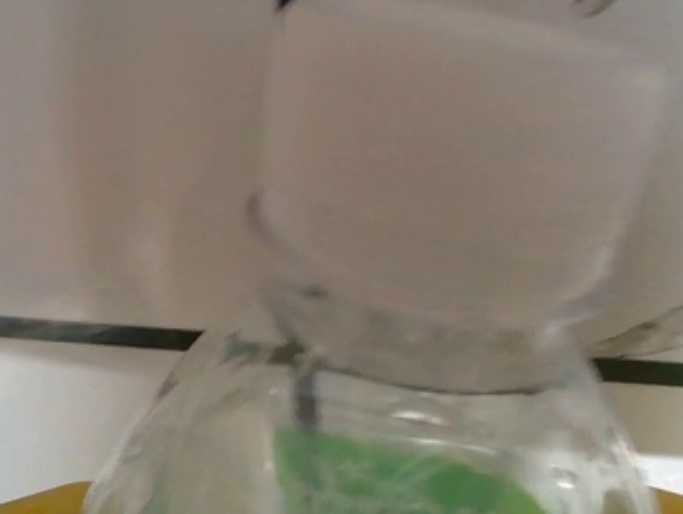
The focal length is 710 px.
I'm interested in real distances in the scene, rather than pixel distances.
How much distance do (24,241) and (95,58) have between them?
0.031 metres

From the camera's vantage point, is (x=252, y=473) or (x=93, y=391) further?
(x=93, y=391)

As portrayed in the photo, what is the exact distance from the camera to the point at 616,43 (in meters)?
0.082

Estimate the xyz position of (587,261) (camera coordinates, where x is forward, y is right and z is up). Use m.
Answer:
(0.092, 0.032, -0.001)

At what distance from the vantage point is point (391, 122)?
8.7cm

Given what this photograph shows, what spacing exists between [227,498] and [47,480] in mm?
61

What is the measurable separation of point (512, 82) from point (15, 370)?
9.0 cm

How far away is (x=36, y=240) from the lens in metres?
0.106

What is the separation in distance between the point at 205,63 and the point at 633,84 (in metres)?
0.053

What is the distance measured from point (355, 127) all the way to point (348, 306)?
0.079 ft

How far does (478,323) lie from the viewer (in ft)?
0.310

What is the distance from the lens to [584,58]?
8.3 cm

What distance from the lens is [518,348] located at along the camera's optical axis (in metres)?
0.095

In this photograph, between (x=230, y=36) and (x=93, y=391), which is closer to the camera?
(x=230, y=36)

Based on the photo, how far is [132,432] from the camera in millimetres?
118

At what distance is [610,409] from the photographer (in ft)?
0.328

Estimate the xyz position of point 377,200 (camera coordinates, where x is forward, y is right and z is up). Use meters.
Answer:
(0.091, 0.005, 0.007)

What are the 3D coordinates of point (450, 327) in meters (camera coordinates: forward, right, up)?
(0.095, 0.015, -0.009)

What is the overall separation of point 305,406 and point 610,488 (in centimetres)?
4.2

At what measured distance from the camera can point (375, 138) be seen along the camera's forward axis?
0.088 m
